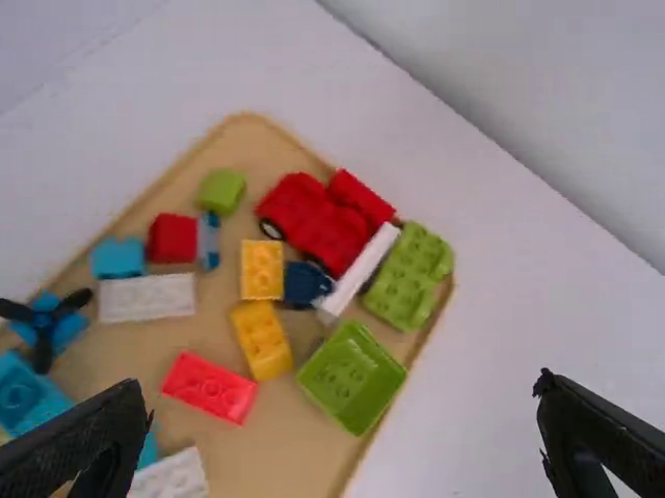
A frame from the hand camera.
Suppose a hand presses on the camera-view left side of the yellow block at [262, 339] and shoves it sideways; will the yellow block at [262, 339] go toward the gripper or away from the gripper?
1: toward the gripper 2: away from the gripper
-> 1
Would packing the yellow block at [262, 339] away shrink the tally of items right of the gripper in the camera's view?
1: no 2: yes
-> 1
